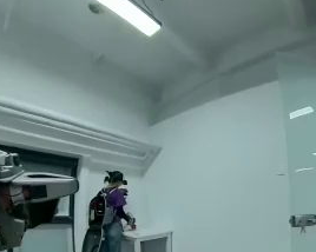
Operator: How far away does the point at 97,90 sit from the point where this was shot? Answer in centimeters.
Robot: 301 cm
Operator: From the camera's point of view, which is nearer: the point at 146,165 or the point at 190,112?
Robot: the point at 190,112
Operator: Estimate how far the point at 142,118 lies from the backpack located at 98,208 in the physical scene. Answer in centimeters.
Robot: 167 cm
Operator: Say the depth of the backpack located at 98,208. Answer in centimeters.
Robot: 233 cm
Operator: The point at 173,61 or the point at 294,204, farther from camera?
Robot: the point at 173,61
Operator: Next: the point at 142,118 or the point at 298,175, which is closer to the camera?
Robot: the point at 298,175
